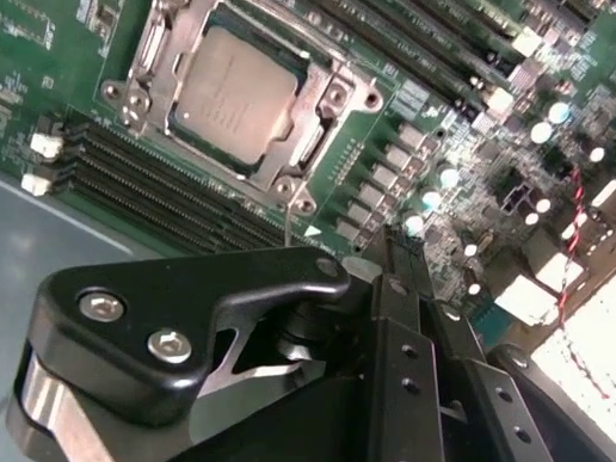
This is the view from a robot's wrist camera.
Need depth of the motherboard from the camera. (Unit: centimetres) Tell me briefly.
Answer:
The depth is 18.9 cm.
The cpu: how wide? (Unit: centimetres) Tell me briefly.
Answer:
Around 4.2 cm across.
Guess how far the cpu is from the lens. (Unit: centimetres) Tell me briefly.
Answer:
Close to 18.9 cm.
